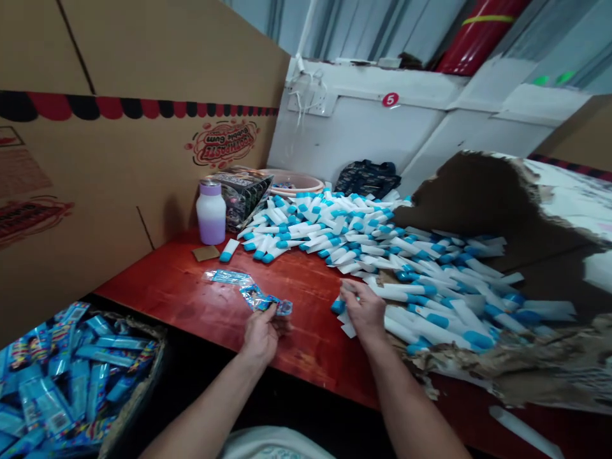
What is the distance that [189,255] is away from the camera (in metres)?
0.505

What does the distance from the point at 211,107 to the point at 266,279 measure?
568 mm

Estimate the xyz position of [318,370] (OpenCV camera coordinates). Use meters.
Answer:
(0.019, 0.332, 0.364)

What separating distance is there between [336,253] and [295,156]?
60.5 centimetres

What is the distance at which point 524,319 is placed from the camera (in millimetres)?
513

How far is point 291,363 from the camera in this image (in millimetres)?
360

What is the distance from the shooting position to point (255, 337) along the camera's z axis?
0.321m

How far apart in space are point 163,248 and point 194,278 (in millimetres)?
161

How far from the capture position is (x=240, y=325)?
0.390 m

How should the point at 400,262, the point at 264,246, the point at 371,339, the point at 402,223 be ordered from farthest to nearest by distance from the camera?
the point at 402,223 → the point at 400,262 → the point at 264,246 → the point at 371,339

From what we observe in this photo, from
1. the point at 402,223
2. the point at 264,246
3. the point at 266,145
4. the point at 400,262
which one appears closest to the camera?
the point at 264,246

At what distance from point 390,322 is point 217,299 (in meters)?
0.370

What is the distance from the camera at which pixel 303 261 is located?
60.2 cm

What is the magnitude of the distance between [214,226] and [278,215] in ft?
0.781

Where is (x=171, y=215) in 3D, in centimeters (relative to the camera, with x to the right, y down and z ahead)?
(-35.7, -5.2, 48.6)

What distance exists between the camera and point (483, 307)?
1.652 ft

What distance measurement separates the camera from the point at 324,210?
0.720 metres

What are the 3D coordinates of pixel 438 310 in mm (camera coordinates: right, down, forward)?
(287, 239, 498)

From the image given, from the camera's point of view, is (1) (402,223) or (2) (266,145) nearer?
(1) (402,223)

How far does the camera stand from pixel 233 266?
516 millimetres

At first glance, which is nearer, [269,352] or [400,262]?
[269,352]

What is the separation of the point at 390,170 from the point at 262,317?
2.683 feet

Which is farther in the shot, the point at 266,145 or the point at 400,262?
the point at 266,145
